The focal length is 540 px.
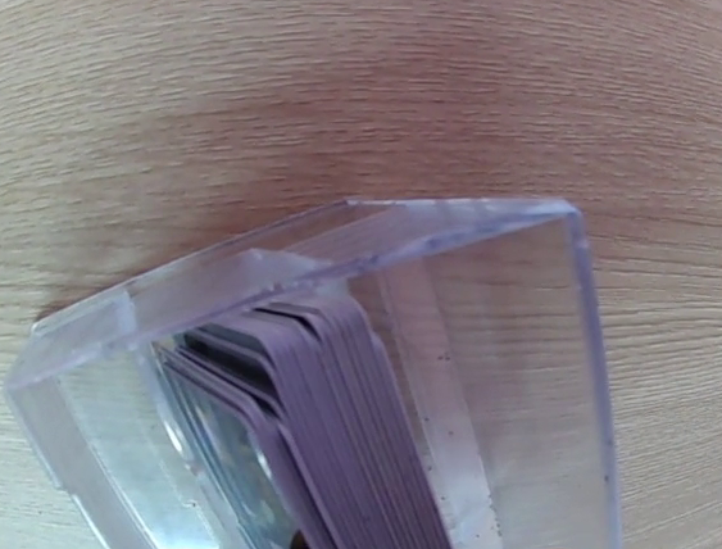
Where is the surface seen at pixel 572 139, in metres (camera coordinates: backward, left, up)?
(-0.131, -0.055, 0.036)

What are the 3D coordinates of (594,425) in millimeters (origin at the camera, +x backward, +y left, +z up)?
(-150, -71, -46)

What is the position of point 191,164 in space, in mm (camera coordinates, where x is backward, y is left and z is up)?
(-121, 40, 26)

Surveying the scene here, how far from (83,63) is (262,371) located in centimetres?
9.3

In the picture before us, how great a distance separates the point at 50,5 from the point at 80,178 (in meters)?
0.049

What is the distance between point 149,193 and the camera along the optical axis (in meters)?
0.121

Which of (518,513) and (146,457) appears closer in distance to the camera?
(146,457)

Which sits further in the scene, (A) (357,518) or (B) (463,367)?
(B) (463,367)

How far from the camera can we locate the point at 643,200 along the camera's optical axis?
13.7cm

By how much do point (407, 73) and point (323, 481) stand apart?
93 millimetres

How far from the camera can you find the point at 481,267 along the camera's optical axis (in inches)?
5.31

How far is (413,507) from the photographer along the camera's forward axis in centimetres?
7.9

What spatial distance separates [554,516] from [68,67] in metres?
0.194

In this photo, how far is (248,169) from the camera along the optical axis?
0.123 meters

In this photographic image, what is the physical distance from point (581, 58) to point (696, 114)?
1.73 inches

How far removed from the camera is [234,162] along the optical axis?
12.2 cm

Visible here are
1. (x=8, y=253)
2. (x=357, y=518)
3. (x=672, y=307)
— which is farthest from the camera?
(x=672, y=307)

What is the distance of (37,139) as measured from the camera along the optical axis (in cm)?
11.4

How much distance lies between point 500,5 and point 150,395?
0.132 metres

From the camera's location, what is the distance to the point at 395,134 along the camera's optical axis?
0.125 m

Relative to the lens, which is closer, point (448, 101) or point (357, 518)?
point (357, 518)

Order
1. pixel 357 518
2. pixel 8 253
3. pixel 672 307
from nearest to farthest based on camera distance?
pixel 357 518 → pixel 8 253 → pixel 672 307

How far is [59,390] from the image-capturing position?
0.412ft
